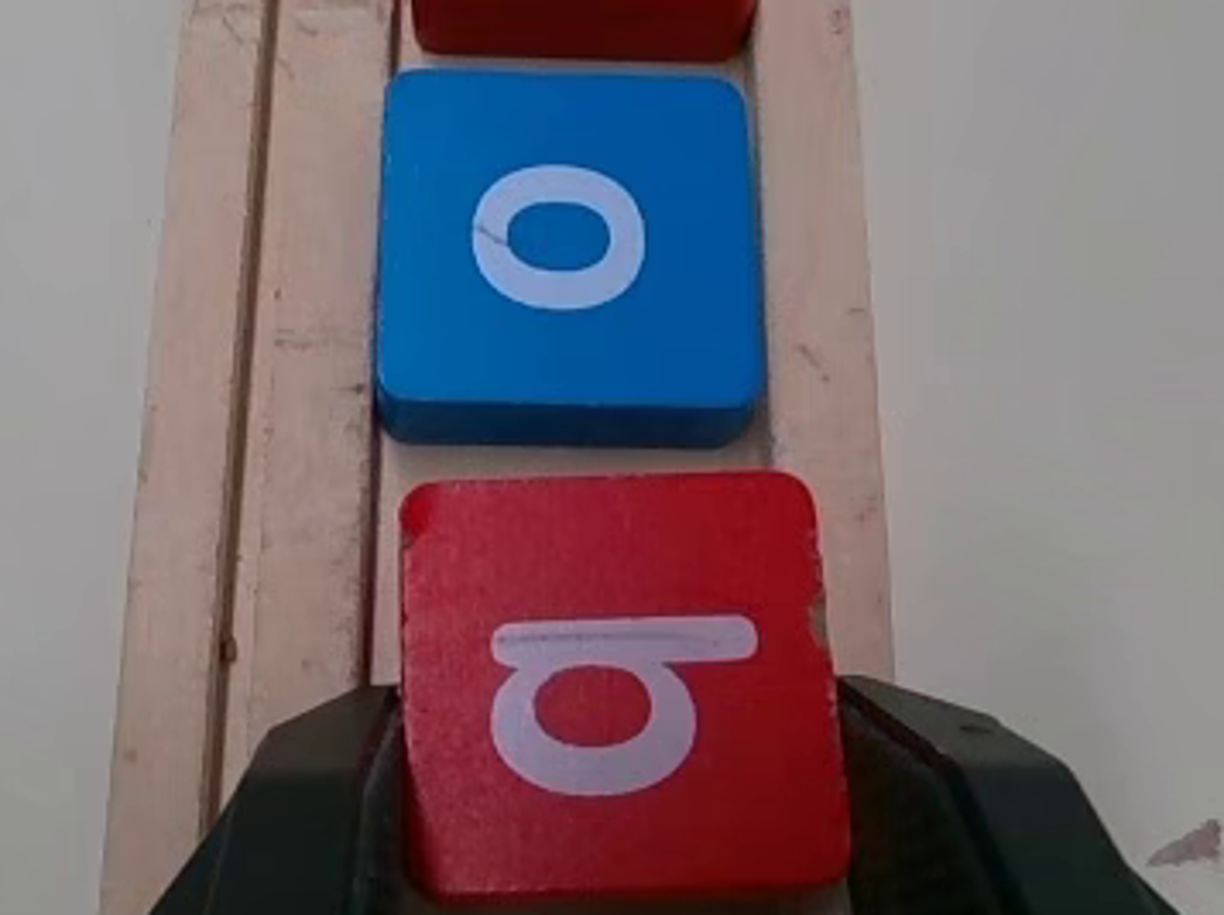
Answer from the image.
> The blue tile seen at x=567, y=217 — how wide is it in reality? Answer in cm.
3.0 centimetres.
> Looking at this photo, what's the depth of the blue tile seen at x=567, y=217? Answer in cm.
10.9 centimetres.
